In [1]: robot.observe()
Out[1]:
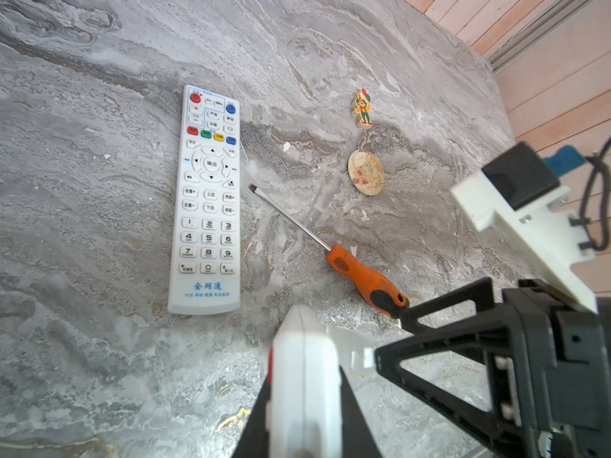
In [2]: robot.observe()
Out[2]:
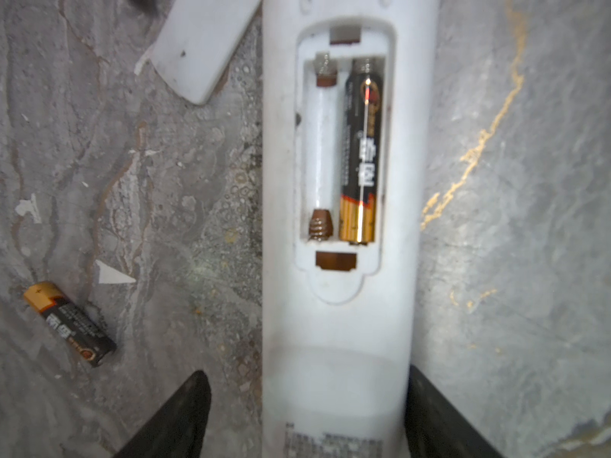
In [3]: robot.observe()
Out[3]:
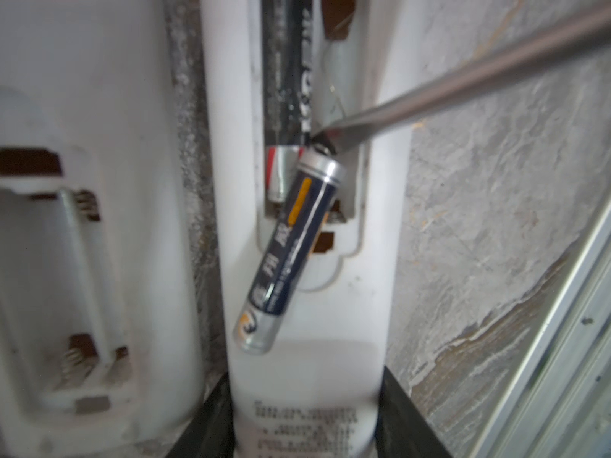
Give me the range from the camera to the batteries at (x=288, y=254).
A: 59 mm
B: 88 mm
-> A
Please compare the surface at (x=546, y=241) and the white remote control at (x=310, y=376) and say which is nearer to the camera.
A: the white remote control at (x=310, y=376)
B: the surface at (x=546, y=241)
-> A
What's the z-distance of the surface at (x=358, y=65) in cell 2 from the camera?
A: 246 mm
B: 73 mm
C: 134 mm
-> B
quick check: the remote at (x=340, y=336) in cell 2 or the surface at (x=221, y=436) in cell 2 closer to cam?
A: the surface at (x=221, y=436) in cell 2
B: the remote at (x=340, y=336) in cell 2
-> B
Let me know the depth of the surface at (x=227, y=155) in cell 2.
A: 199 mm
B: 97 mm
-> B
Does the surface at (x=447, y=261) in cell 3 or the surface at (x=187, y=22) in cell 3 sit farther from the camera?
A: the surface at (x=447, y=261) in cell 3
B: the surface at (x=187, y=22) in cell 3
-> A
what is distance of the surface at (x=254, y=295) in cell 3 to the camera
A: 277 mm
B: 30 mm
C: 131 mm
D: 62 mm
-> D
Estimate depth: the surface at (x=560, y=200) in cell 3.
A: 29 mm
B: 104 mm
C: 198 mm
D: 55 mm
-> B
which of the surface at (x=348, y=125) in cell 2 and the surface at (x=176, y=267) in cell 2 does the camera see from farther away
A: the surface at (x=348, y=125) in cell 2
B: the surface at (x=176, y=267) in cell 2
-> B
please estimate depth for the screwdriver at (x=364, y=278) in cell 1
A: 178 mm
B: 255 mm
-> B
